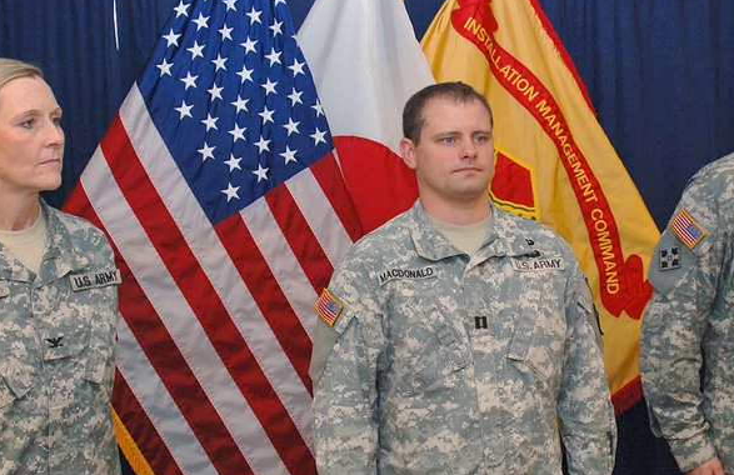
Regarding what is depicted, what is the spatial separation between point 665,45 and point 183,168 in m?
1.72

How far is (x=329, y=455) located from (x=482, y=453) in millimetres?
307

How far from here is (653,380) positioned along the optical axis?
2.40m

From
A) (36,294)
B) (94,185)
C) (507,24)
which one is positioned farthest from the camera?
(507,24)

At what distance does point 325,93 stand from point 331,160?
246mm

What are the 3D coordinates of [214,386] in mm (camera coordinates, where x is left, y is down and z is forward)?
(386, 378, 2333)

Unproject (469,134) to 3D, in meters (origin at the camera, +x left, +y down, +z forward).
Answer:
(-0.22, -0.22, 1.94)

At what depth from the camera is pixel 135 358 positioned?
7.49 feet

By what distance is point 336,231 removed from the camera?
2.43 meters

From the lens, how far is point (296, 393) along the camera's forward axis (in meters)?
2.39

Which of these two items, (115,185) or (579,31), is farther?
(579,31)

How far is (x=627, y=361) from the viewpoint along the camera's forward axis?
2.80 metres

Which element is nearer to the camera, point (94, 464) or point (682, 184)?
point (94, 464)

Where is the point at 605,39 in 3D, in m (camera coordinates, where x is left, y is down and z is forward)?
(-0.78, -0.65, 3.03)

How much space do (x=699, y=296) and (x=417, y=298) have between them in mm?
871

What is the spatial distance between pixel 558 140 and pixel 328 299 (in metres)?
1.13

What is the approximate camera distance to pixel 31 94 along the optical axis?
1789 millimetres

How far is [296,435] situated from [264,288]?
390 millimetres

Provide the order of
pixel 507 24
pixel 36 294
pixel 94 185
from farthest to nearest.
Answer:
pixel 507 24
pixel 94 185
pixel 36 294

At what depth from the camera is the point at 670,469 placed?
3.08 metres

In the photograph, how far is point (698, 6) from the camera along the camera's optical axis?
313cm

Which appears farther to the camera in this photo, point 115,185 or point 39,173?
point 115,185

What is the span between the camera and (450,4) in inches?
106
